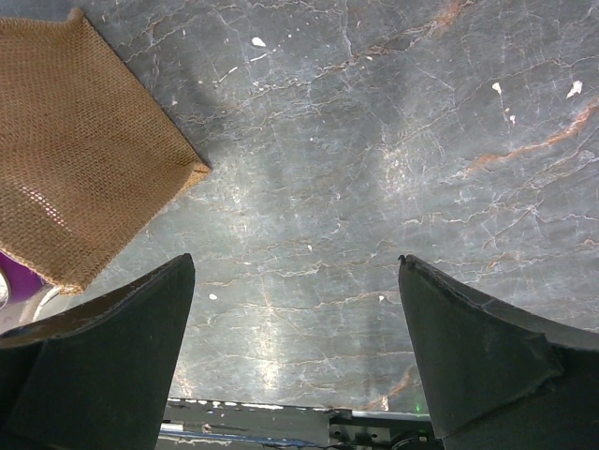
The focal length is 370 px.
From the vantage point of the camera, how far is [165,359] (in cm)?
11.7

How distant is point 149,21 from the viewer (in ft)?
0.813

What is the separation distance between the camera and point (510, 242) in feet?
0.933

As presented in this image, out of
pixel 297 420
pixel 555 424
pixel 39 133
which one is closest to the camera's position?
pixel 555 424

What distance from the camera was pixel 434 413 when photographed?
0.112m

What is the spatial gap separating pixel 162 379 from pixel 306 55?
213mm

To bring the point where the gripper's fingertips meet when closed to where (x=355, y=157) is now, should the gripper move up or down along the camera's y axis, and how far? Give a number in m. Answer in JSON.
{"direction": "up", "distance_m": 0.068}

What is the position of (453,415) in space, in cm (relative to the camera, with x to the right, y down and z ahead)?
(4.2, 5.1, 9.8)

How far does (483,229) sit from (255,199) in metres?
0.181

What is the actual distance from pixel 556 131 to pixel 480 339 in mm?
227

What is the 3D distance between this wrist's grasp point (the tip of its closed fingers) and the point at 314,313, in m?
0.204

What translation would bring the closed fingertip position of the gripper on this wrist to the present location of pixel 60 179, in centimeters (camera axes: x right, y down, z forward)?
(-12.1, -4.1, 3.6)

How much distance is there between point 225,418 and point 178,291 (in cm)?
37.0

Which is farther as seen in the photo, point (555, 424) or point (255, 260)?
point (255, 260)

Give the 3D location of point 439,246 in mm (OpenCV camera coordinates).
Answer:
(113, 16, 294)

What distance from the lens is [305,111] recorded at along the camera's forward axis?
0.856 feet

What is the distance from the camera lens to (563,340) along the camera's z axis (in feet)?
0.215

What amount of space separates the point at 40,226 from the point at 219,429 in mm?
376

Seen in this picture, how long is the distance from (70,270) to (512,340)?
0.165 meters

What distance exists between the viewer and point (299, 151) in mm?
275

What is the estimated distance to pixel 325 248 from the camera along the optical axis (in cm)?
30.9

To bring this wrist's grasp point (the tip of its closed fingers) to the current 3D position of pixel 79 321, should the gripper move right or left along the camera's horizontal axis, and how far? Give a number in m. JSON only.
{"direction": "left", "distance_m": 0.048}

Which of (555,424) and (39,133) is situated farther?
(39,133)

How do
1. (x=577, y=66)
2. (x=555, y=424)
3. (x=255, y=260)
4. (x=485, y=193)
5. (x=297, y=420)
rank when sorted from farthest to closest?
(x=297, y=420) > (x=255, y=260) > (x=485, y=193) > (x=577, y=66) > (x=555, y=424)

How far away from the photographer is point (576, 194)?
0.261 metres

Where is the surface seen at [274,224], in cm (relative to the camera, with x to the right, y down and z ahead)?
(-2.0, -0.1, 30.6)

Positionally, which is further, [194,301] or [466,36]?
[194,301]
